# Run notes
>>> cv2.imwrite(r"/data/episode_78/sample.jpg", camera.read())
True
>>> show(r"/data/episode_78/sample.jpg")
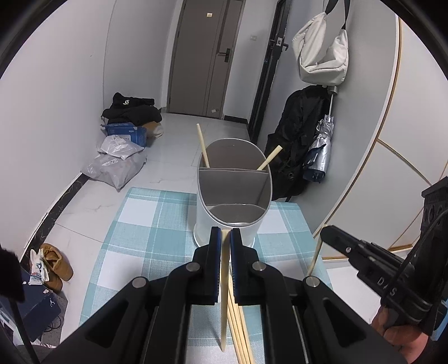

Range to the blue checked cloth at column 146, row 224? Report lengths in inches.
12.6
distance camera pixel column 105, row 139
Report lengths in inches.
40.7
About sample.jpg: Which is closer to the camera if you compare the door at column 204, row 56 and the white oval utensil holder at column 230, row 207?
white oval utensil holder
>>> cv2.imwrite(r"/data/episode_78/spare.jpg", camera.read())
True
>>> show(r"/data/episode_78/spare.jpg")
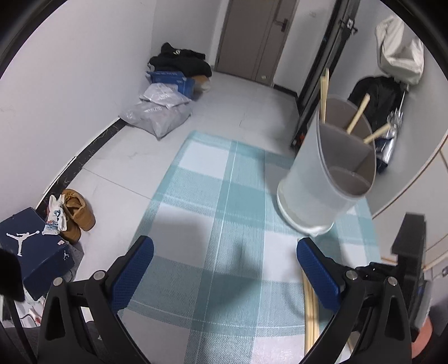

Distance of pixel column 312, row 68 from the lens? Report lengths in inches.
59.9
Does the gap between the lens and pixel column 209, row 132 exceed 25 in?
Yep
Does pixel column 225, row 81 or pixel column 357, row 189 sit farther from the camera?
pixel column 225, row 81
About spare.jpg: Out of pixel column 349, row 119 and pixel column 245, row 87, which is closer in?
pixel column 349, row 119
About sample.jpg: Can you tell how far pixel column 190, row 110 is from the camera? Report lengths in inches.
94.1
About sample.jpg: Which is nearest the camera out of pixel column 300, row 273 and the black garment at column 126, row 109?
pixel column 300, row 273
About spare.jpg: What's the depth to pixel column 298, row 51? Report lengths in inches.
61.2
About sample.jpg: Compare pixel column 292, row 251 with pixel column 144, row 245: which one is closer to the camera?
pixel column 144, row 245
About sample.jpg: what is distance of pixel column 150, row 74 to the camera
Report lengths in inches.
62.3
